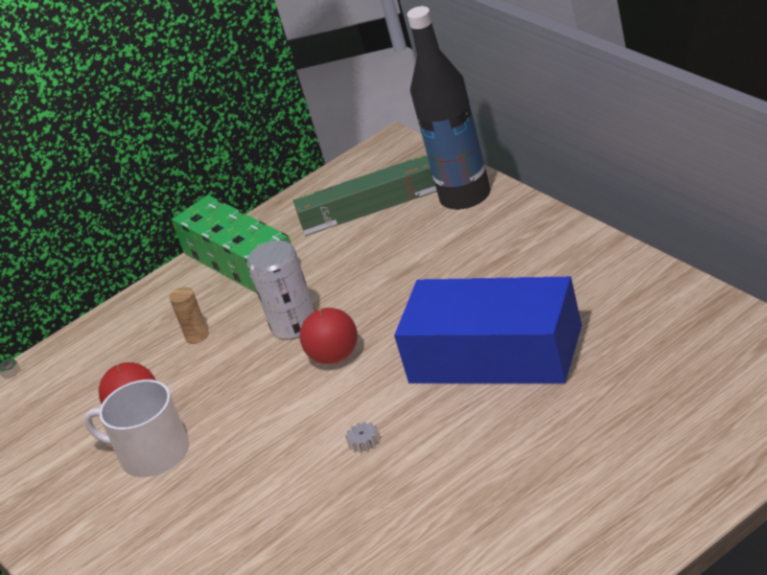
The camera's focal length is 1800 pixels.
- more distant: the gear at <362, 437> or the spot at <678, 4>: the spot at <678, 4>
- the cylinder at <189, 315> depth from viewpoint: 8 feet
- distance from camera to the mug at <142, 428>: 7 feet
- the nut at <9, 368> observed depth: 8 feet
